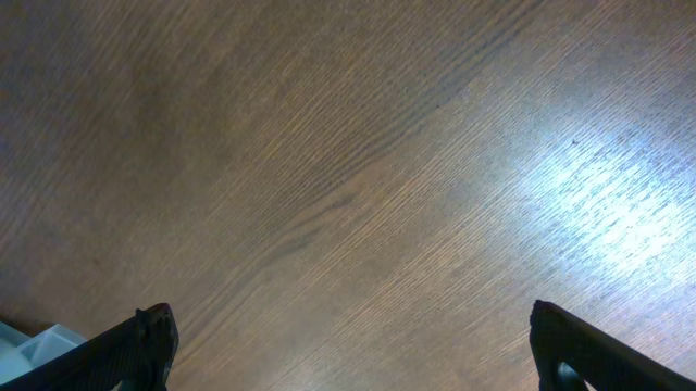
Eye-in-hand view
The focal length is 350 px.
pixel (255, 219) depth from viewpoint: 27.2 cm
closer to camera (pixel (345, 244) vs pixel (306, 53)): pixel (306, 53)
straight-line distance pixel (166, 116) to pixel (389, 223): 18.1 cm
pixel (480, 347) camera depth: 29.0 cm
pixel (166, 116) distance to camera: 25.5 cm
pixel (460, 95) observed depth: 23.8 cm
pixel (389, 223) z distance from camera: 26.6 cm
